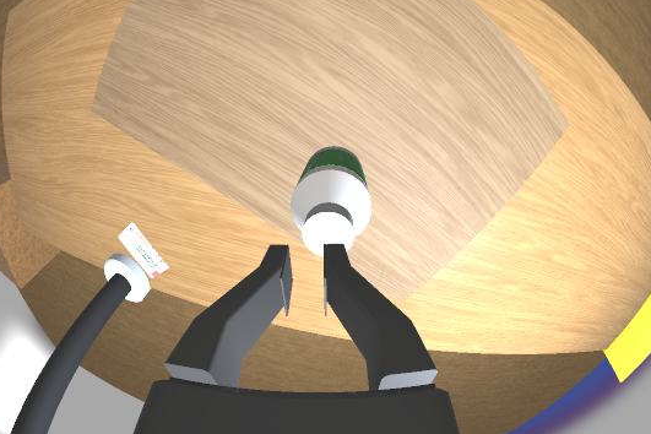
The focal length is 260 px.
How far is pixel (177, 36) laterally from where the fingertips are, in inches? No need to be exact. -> 5 in to the left
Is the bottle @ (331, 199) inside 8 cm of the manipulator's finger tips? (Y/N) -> Y
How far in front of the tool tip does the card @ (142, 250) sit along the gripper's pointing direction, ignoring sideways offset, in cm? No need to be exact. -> roughly 16 cm
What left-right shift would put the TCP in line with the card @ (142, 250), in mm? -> 255 mm to the left
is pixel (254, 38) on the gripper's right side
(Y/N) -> N
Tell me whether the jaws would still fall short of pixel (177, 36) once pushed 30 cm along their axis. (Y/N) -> N
